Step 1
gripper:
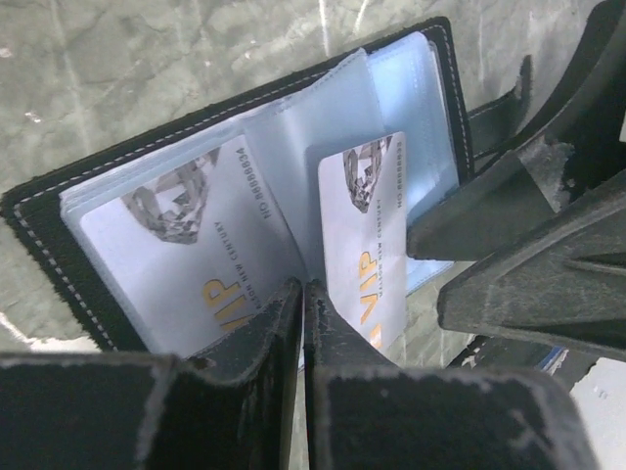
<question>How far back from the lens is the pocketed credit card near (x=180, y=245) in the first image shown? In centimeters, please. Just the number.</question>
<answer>12.4</answer>
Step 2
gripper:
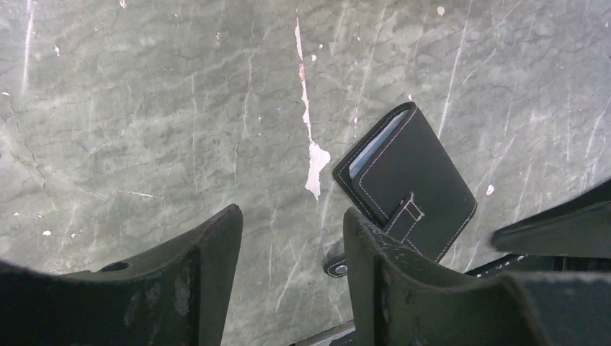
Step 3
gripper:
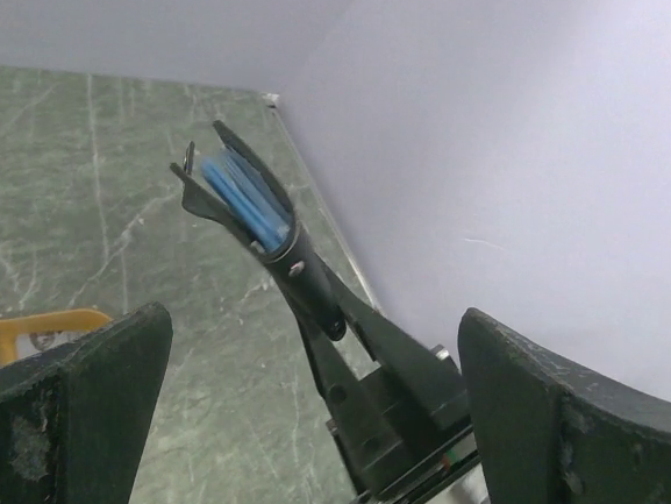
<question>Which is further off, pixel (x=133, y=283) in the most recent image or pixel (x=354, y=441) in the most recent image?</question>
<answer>pixel (x=133, y=283) in the most recent image</answer>
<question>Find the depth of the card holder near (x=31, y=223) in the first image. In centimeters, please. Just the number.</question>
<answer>10.6</answer>
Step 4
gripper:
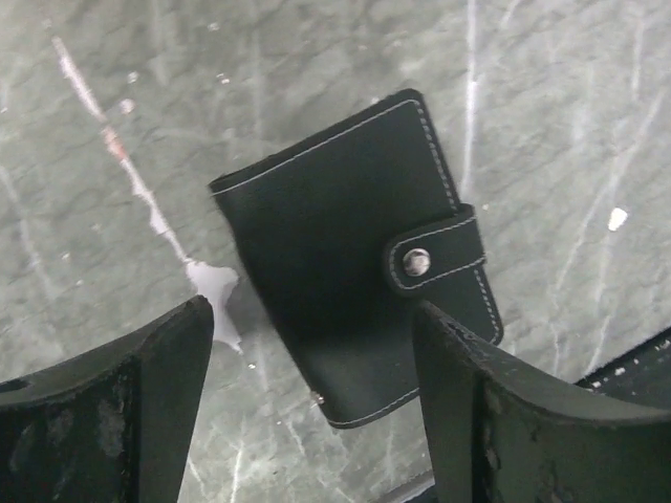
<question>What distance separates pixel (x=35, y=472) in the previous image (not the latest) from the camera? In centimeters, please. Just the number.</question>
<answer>8.2</answer>
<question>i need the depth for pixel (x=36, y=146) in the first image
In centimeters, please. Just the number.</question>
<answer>10.8</answer>
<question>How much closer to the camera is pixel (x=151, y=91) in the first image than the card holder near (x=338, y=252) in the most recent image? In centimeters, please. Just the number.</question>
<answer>3.4</answer>
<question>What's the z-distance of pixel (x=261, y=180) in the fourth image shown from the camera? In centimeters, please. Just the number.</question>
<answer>14.1</answer>
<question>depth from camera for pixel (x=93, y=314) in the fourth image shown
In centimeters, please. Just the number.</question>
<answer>15.2</answer>
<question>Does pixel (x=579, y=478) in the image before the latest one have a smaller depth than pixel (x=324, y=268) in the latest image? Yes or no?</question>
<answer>Yes</answer>
